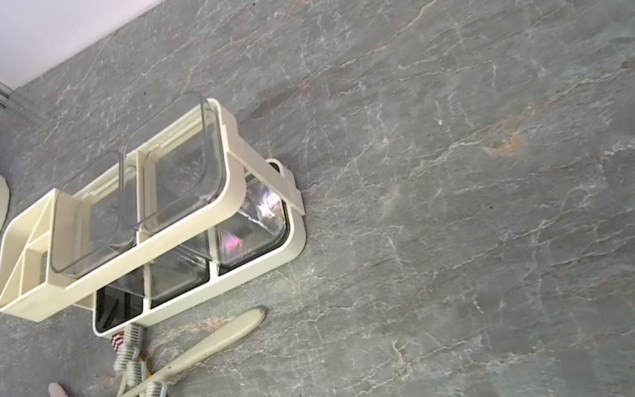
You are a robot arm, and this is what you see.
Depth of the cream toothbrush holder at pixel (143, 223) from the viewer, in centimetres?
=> approximately 27.4 centimetres
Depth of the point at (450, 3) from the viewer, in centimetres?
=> approximately 37.2 centimetres
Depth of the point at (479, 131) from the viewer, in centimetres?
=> approximately 31.6 centimetres
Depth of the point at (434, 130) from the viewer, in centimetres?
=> approximately 33.1 centimetres
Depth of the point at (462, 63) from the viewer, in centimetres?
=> approximately 34.5 centimetres
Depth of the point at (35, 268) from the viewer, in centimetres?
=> approximately 32.3 centimetres
